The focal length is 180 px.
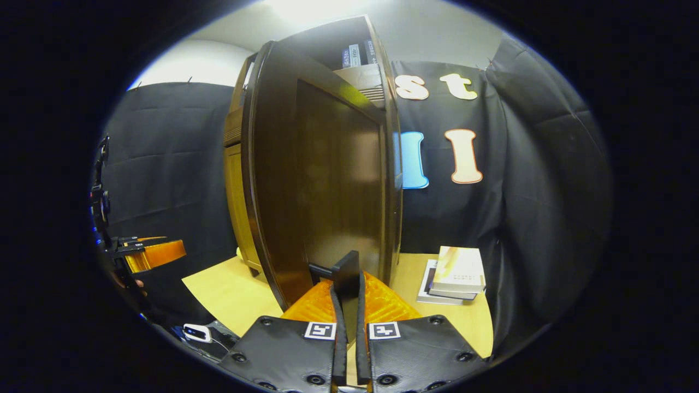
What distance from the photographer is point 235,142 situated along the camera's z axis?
451mm

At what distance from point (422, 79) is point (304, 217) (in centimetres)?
108.2

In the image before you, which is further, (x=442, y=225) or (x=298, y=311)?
(x=442, y=225)

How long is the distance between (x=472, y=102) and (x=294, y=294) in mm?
1182

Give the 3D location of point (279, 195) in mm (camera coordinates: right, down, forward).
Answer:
(-48, -4, 111)

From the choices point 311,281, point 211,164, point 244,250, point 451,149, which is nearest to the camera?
point 311,281

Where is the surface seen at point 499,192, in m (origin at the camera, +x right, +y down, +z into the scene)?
(0.757, -0.045, 0.643)

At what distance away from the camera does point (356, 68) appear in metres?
0.297

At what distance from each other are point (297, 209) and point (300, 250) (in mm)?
37

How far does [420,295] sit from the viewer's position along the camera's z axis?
1.540 feet

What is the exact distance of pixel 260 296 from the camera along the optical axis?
0.503 metres

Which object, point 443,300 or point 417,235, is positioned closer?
point 443,300

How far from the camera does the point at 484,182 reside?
0.683 metres

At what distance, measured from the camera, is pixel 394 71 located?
2.349 ft

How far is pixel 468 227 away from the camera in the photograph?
0.735 m

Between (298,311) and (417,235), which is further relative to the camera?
(417,235)

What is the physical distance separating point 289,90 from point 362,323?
176mm

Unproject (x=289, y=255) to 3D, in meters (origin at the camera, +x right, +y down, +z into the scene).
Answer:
(-0.045, 0.046, 0.119)

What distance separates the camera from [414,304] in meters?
0.462

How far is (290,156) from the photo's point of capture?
0.380 ft

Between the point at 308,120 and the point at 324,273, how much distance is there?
0.138m

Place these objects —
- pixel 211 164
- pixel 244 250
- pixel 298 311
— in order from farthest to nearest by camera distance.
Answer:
1. pixel 211 164
2. pixel 244 250
3. pixel 298 311

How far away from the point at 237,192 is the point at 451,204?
35.93 inches
